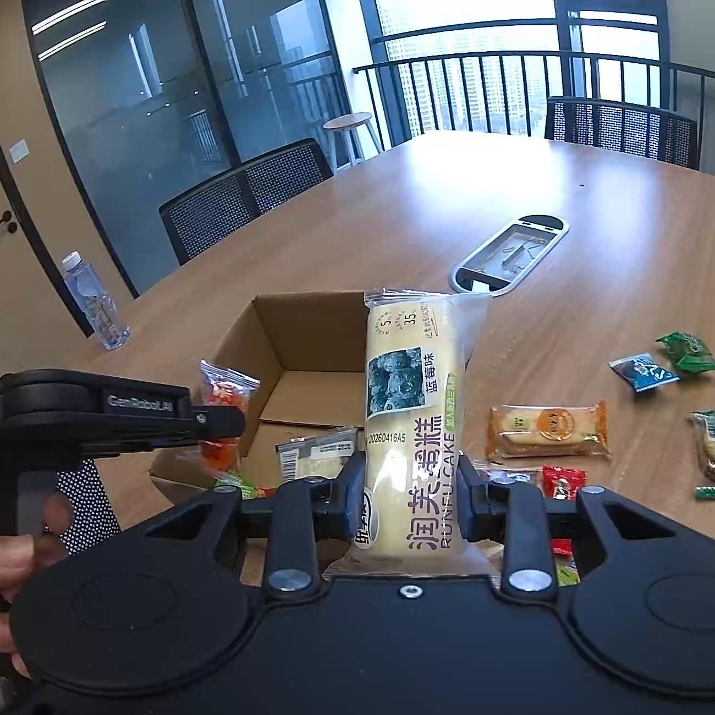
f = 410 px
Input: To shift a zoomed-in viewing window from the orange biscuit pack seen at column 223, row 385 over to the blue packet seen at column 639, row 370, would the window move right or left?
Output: right
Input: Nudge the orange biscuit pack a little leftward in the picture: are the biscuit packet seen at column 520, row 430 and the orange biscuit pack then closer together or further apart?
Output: further apart
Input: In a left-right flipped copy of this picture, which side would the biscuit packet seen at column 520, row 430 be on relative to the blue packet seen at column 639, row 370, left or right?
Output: right
